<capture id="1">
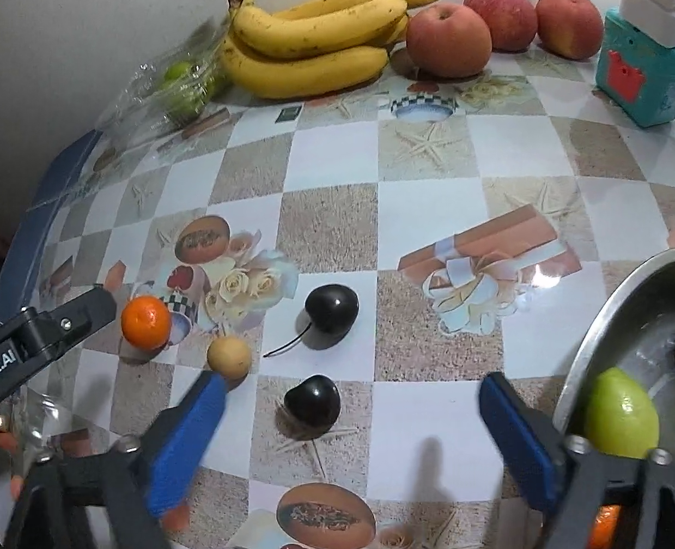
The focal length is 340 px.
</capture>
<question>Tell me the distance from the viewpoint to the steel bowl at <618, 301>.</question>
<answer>11.1 centimetres</answer>
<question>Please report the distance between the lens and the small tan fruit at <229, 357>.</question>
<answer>16.9 centimetres</answer>
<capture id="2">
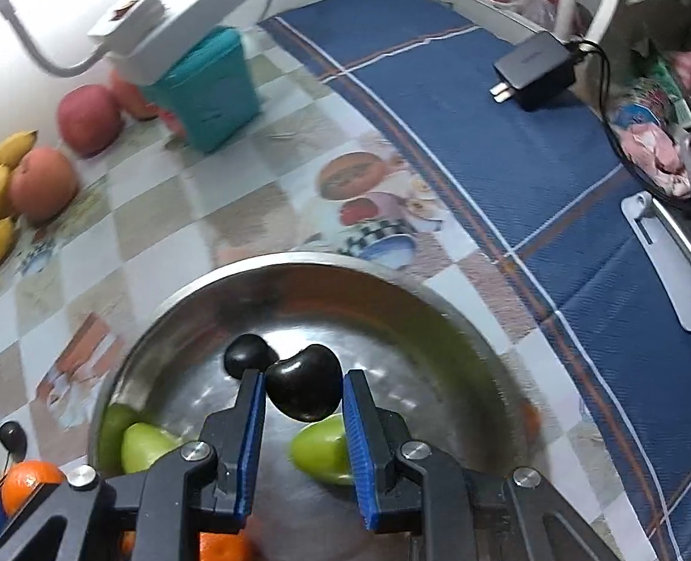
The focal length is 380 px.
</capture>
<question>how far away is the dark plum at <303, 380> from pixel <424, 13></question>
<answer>44.0 centimetres</answer>
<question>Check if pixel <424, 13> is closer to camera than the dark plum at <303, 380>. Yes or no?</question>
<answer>no</answer>
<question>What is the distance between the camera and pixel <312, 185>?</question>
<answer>25.8 centimetres</answer>
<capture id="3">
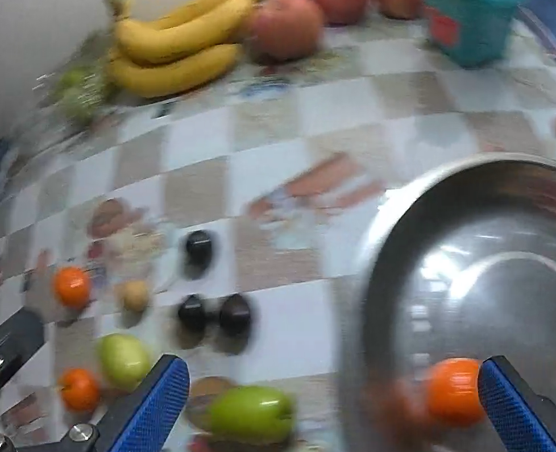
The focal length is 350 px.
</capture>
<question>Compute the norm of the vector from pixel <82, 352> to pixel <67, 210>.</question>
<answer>16.1 centimetres</answer>
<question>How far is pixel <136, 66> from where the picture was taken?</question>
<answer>35.3 centimetres</answer>
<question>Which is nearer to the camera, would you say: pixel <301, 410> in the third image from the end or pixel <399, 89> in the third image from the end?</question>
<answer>pixel <301, 410> in the third image from the end</answer>
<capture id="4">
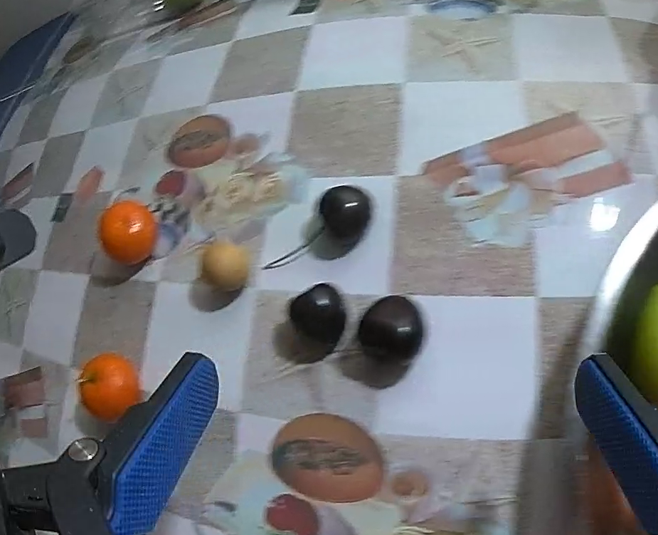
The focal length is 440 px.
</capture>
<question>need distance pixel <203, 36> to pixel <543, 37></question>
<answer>25.9 centimetres</answer>
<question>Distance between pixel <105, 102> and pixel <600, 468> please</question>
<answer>41.8 centimetres</answer>
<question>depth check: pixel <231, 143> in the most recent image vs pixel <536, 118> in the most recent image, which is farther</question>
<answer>pixel <231, 143> in the most recent image</answer>
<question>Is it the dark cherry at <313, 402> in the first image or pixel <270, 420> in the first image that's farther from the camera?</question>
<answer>pixel <270, 420> in the first image</answer>
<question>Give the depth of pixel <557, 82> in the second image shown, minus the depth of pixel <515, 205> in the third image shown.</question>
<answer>4.3 centimetres</answer>
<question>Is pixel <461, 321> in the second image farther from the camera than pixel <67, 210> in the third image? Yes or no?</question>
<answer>no</answer>
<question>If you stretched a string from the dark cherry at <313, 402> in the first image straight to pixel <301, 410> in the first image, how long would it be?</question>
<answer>0.7 centimetres</answer>
